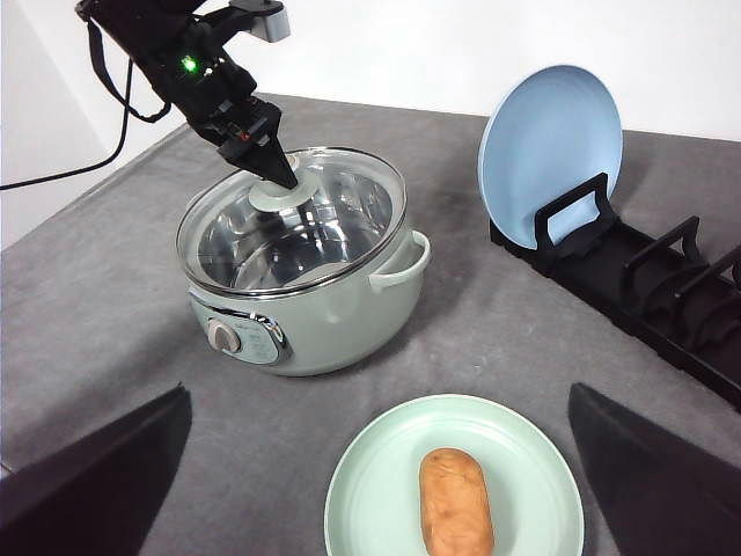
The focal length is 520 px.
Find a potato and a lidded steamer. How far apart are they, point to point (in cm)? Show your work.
Potato: pixel (457, 517), depth: about 38.8 cm
Lidded steamer: pixel (337, 326), depth: about 48.7 cm
Difference across the image: about 16.3 cm
Depth difference = 48.7 - 38.8 = 9.9 cm
Straight-line distance = sqrt(difference across the image^2 + depth difference^2) = sqrt(16.3^2 + 9.9^2) = 19.1 cm
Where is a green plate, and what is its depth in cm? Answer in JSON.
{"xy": [371, 488], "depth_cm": 45.3}
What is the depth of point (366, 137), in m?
0.904
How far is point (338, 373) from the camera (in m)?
0.555
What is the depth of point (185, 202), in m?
0.853
